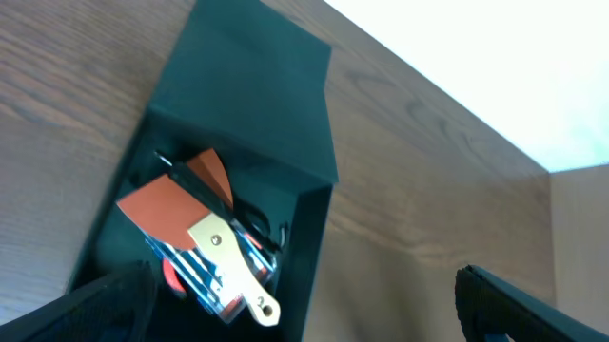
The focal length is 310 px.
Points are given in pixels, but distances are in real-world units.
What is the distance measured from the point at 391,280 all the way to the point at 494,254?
292 millimetres

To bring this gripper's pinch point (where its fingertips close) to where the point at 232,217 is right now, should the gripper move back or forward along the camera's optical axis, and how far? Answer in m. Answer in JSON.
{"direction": "forward", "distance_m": 0.199}

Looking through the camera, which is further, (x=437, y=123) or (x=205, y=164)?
(x=437, y=123)

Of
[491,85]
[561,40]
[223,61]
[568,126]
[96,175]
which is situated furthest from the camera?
[568,126]

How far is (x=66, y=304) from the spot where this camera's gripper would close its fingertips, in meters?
0.059

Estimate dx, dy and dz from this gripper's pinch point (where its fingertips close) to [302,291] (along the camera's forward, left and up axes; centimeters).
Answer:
(21.0, 0.4, -8.4)

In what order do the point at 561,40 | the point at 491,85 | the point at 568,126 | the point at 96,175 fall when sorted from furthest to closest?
the point at 568,126 > the point at 491,85 > the point at 561,40 > the point at 96,175

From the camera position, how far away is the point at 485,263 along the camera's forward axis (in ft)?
1.944

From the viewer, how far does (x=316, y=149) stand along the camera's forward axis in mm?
353

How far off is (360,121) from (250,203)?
0.736ft

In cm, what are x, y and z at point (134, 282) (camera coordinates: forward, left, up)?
(8.5, 4.8, -3.1)

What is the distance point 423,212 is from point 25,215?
0.512 meters

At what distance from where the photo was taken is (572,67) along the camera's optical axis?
505 millimetres

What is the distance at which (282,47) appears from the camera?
42.9 cm

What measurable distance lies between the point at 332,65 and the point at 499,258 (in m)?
0.510

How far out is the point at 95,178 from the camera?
0.289 meters

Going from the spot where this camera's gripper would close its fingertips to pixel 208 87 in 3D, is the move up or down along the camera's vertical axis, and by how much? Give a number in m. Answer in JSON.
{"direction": "up", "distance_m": 0.116}

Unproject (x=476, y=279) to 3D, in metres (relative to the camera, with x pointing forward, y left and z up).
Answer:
(0.084, -0.046, -0.030)

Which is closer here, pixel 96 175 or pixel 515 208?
pixel 96 175

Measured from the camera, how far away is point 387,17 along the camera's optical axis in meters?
0.499

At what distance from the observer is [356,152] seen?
46.9 cm

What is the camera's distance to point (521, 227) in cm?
69.2

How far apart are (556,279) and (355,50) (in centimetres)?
71.6

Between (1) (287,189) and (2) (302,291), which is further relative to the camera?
(1) (287,189)

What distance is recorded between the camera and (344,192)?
1.453 feet

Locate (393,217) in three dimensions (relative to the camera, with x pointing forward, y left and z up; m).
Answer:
(0.485, -0.135, -0.071)

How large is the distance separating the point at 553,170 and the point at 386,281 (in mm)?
656
